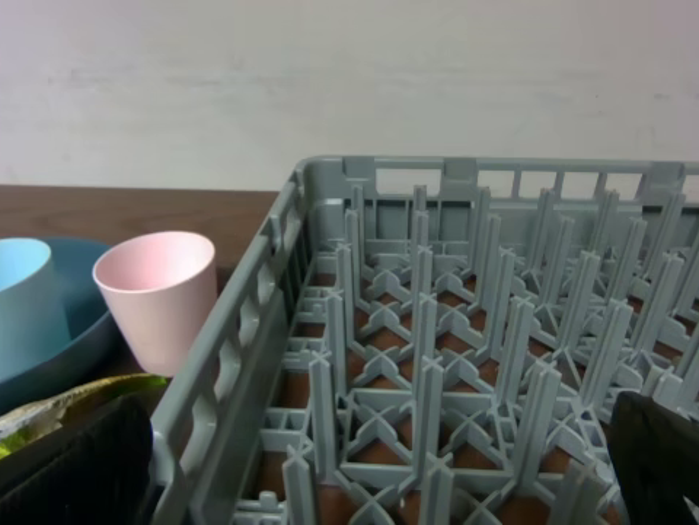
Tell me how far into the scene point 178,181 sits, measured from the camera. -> It's about 643 mm away.
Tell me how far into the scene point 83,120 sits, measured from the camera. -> It's about 617 mm away.
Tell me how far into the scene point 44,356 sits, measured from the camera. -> It's about 322 mm away.
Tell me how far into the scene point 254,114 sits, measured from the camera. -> It's about 583 mm away.
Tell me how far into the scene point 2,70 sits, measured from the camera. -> It's about 598 mm away.
